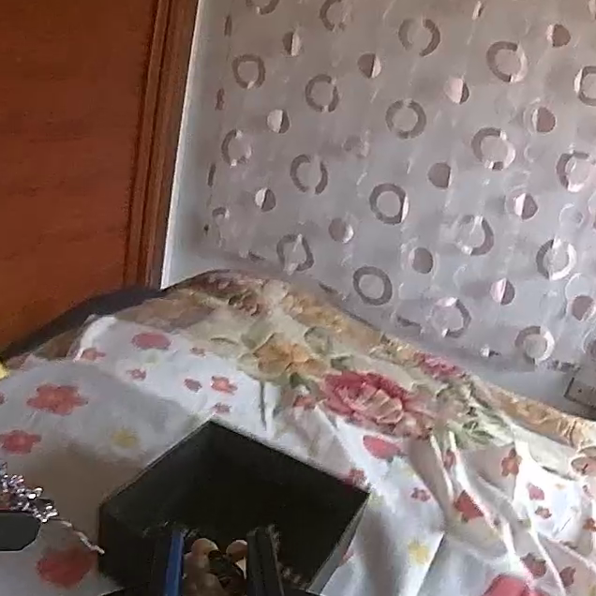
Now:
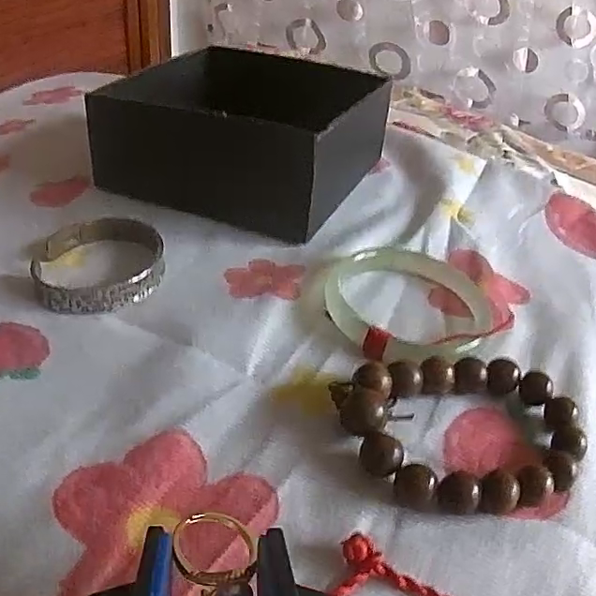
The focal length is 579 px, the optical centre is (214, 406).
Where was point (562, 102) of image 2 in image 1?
[533, 335]
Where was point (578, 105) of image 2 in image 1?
[548, 337]
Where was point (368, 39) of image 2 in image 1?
[354, 262]
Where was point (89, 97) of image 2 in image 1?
[104, 510]
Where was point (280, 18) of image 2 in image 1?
[274, 231]
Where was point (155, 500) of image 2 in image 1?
out of view
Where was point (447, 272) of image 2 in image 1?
out of view
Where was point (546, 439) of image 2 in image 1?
out of view
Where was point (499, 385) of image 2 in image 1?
out of view
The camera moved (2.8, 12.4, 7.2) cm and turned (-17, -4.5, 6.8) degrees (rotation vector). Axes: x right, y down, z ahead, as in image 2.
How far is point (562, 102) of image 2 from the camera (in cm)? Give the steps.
In image 1: (533, 335)
Lens distortion: too large to triangulate
Depth ≈ 150.8 cm
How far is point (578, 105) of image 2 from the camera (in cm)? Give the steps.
In image 1: (548, 337)
Lens distortion: too large to triangulate
Depth ≈ 147.9 cm
